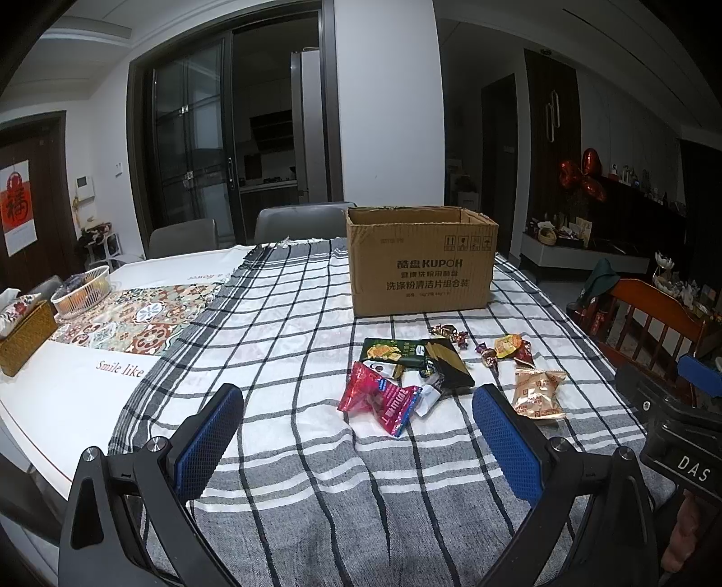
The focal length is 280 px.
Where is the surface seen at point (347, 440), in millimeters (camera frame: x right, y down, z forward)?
(-10, 124, 239)

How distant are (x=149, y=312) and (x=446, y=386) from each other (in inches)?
24.55

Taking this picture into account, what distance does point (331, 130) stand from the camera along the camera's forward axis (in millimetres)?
1335

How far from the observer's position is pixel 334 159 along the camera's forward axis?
1421 millimetres

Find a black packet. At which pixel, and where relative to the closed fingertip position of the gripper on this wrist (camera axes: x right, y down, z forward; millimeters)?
(449, 364), offset (106, 31, 174)

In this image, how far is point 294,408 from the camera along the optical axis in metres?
0.290

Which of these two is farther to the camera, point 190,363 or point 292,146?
point 292,146

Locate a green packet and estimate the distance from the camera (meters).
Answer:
(392, 351), 0.352 meters

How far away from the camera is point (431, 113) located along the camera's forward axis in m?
1.253

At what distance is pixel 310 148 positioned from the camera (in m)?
1.532

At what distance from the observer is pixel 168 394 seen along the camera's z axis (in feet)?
0.973

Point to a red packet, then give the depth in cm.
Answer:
(378, 399), 26.8 cm

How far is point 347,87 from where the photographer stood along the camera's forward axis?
1.190m

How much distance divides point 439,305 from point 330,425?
0.269 m

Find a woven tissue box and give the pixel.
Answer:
(22, 336)

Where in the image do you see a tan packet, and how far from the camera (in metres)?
(539, 392), 0.241 metres

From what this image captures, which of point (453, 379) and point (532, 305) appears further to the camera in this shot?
point (532, 305)

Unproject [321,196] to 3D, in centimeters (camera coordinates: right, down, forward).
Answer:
(-22.6, -69.4, 163.7)

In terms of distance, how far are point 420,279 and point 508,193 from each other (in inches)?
114.26

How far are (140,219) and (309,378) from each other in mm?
2134

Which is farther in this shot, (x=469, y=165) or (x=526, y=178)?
(x=469, y=165)

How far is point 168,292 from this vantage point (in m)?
0.593

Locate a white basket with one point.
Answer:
(83, 289)
